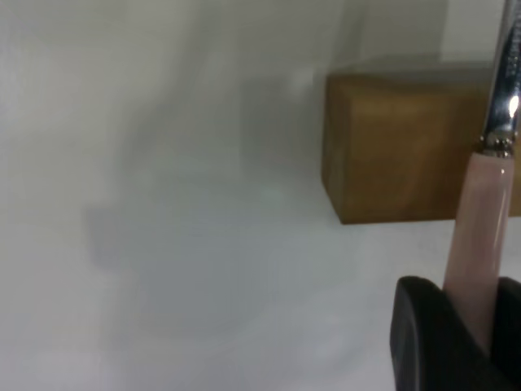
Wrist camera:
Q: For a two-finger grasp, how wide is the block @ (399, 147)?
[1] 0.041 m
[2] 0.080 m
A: 1
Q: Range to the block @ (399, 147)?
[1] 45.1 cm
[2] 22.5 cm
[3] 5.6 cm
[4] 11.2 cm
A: 4
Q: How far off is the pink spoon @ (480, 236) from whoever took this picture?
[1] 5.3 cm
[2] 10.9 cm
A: 2
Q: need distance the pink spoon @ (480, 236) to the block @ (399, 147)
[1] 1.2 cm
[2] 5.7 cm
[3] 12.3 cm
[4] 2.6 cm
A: 4
